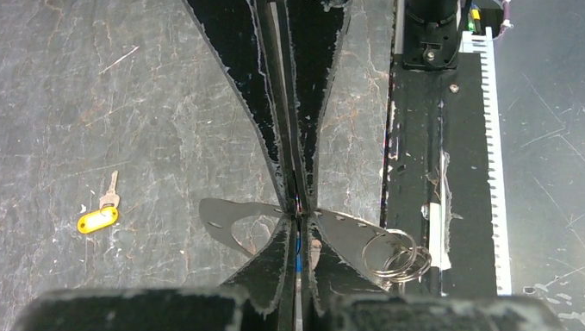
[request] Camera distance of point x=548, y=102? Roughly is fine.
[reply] 44 centimetres.
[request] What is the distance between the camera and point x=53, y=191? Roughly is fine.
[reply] 47 centimetres.
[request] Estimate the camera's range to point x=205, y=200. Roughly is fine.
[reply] 44 centimetres.
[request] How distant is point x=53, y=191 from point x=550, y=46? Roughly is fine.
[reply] 66 centimetres.
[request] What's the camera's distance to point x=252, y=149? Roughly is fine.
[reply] 46 centimetres.
